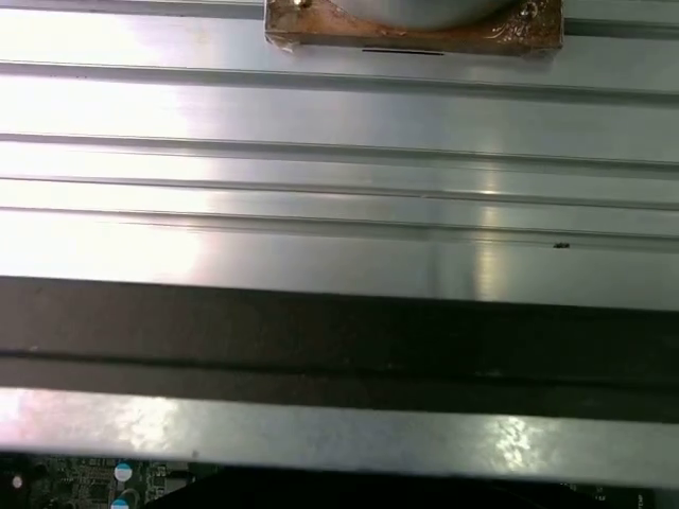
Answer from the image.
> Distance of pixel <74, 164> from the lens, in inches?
Approx. 9.1 in.
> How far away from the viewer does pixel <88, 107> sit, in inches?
Approx. 9.0 in.
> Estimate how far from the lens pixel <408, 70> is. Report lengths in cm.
Approx. 22.9 cm.
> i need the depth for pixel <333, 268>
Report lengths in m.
Approx. 0.231 m.
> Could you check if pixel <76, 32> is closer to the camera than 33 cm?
Yep.
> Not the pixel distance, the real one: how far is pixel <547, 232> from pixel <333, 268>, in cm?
Approx. 12.1 cm.
